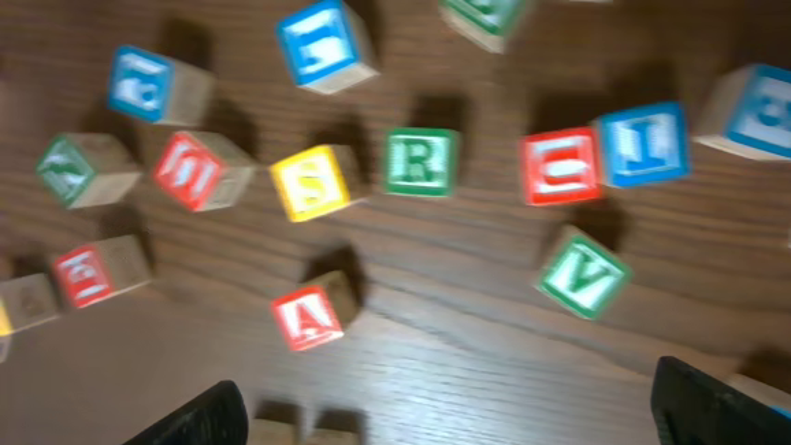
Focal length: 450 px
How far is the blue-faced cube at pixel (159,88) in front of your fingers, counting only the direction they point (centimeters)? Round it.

15 centimeters.

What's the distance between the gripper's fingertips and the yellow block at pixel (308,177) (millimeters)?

Distance is 145 millimeters.

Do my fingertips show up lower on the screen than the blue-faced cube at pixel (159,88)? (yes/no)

Yes.

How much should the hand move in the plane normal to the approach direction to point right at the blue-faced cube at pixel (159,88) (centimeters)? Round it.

Move the gripper 13 centimeters to the left and 5 centimeters up.

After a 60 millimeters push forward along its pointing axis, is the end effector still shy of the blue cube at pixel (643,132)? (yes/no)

Yes.

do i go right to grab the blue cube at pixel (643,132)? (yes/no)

Yes.

